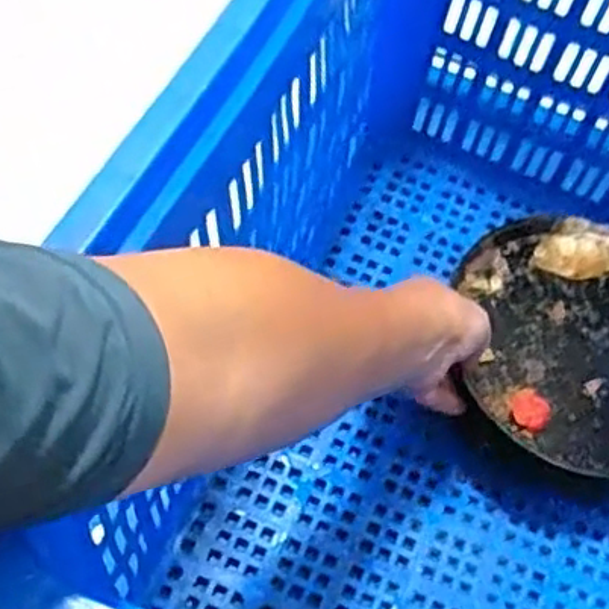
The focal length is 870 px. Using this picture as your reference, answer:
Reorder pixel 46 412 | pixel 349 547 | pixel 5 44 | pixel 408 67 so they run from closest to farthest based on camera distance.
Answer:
pixel 46 412 → pixel 349 547 → pixel 408 67 → pixel 5 44

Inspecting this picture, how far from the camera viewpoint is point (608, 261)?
0.762m

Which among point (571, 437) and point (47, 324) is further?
point (571, 437)

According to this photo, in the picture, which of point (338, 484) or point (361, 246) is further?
point (361, 246)

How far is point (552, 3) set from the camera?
2.400 feet

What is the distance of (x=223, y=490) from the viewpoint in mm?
670

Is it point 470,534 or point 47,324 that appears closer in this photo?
point 47,324

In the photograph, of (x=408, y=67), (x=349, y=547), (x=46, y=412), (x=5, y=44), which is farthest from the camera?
(x=5, y=44)

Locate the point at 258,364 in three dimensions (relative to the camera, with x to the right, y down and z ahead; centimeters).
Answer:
(-1.9, 2.5, 35.2)

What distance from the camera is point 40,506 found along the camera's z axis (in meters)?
0.261

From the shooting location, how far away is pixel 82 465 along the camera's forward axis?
0.860 ft

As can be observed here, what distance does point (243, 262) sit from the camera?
379 millimetres

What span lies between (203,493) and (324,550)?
4.09 inches

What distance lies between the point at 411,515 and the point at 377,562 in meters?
0.048

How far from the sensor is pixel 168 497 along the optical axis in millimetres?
631

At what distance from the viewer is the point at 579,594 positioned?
66.3cm

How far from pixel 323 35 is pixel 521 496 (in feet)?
1.287

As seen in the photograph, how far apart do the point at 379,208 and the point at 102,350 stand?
0.598 m

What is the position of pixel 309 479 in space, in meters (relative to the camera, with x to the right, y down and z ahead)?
(0.004, 0.142, 0.688)

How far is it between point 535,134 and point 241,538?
462 mm

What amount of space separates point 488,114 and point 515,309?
0.688 ft

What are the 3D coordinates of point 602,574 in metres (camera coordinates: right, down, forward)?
(0.237, 0.216, 0.674)

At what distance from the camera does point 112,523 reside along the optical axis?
512 mm
